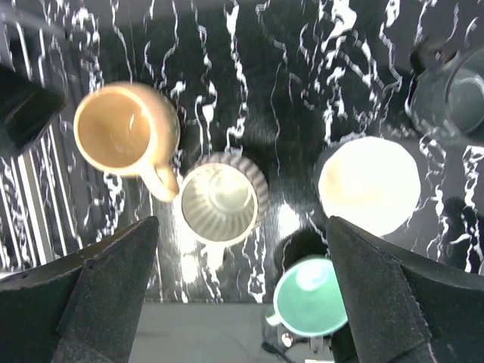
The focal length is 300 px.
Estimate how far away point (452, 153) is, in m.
0.339
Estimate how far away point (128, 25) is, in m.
0.362
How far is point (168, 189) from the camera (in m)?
0.319
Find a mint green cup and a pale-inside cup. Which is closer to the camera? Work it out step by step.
Mint green cup: at (308, 300), depth ≈ 37.5 cm
Pale-inside cup: at (113, 122), depth ≈ 33.3 cm
Compare the depths: 33.3 < 37.5
Closer: pale-inside cup
